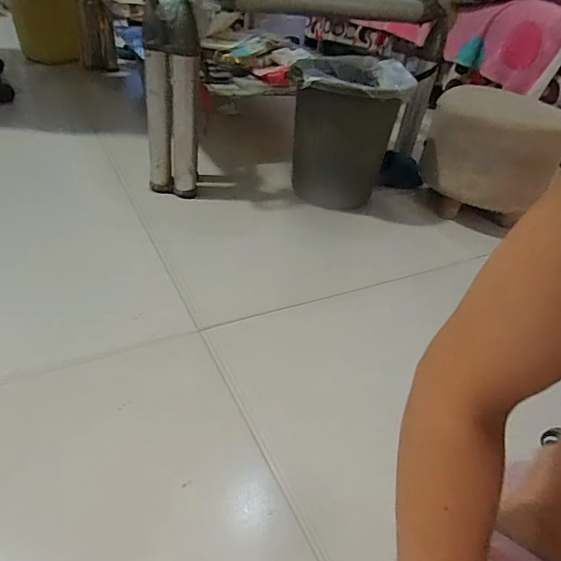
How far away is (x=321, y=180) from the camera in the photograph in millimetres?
1045

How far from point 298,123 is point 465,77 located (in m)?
1.069

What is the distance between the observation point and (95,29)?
6.665ft

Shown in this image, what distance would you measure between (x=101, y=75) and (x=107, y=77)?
0.033 metres

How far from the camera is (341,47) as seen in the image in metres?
2.325

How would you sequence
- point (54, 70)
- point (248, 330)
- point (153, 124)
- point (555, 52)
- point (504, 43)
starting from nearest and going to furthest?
point (248, 330) → point (153, 124) → point (555, 52) → point (504, 43) → point (54, 70)

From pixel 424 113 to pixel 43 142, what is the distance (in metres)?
1.090

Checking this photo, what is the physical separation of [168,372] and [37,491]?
7.71 inches

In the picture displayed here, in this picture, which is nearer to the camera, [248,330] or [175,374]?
[175,374]

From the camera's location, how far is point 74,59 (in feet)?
6.299

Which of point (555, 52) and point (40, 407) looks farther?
point (555, 52)

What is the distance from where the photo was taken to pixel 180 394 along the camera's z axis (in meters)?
0.594

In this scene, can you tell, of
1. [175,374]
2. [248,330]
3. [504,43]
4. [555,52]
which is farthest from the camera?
[504,43]

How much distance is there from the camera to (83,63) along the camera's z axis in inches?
76.31

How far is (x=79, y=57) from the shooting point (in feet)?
6.148

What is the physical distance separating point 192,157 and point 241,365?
1.707ft

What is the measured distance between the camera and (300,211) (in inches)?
39.09

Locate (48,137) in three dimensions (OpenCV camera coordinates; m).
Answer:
(-0.647, -0.398, 1.229)

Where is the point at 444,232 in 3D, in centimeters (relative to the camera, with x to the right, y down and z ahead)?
(36.3, -10.6, 97.3)

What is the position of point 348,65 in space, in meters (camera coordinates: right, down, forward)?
(0.152, -0.481, 0.986)

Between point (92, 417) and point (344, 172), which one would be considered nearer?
point (92, 417)

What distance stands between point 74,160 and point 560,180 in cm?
124.3

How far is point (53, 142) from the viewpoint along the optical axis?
48.63 inches
